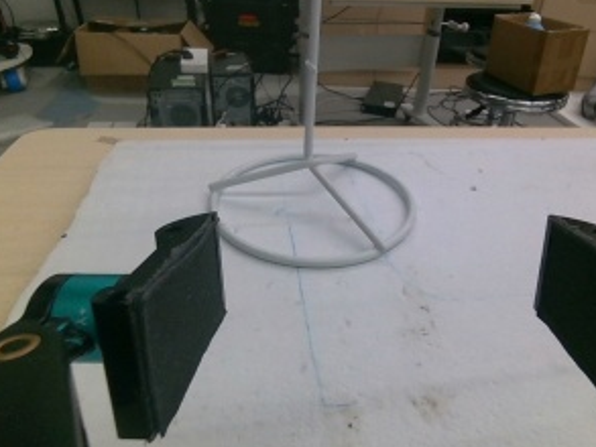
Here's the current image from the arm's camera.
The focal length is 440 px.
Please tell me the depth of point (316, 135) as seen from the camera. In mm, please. About 422 millimeters.
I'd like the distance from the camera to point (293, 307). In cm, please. The depth is 23.2 centimeters.
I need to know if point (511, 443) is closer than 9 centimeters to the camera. Nope.
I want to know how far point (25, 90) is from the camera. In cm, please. It's 241.3 centimeters away.
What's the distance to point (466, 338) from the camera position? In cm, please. 21.3 centimeters.
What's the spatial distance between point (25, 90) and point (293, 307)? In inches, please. Roughly 106.3 inches.
